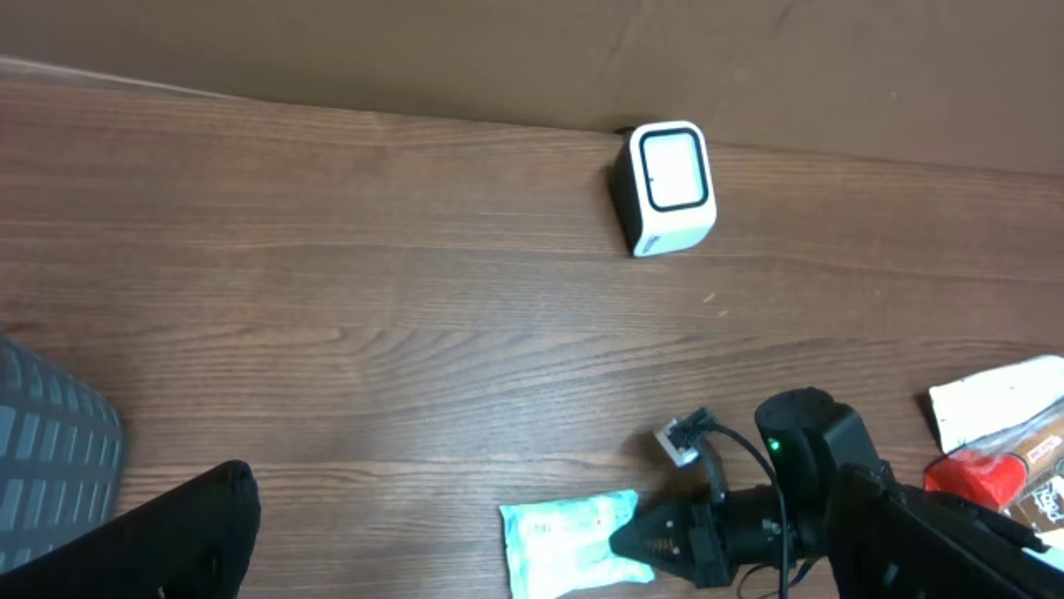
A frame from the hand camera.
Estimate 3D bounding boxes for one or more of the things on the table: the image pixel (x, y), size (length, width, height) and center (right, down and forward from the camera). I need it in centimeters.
white black cube: [660, 183], [11.6, 9.1, 9.1], [14.0, -11.2, 58.9] cm

